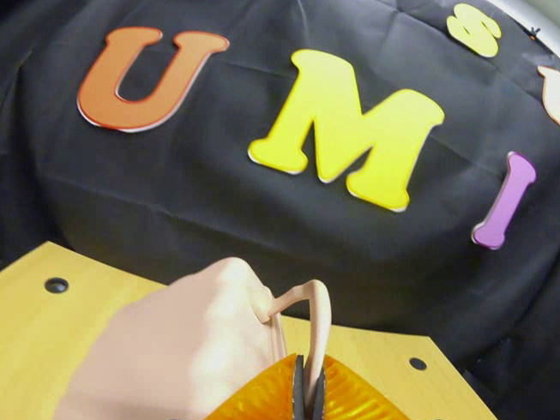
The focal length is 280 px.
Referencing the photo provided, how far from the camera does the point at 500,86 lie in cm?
47.8

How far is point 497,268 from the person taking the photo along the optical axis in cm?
57.6

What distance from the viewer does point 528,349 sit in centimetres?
45.4

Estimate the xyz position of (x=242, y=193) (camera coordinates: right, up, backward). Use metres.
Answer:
(-0.071, 0.036, -0.503)

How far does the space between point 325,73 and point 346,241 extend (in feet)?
1.266

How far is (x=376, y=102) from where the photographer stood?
477 millimetres

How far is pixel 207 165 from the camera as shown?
0.488 m

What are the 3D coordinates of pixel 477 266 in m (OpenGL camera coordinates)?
(0.523, -0.157, -0.570)

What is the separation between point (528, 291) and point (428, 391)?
1.707 ft

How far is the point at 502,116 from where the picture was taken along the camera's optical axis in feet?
1.616

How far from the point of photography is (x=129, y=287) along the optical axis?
1.574 ft

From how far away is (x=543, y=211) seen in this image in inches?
21.51

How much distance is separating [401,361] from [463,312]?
0.282 metres

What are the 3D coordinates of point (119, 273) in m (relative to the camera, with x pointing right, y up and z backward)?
(-0.356, -0.143, -0.506)

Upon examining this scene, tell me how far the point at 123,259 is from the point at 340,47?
67.0 cm

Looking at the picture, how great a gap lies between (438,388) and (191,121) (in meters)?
0.830

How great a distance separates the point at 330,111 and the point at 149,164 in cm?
35.9

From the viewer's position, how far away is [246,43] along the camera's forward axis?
446mm
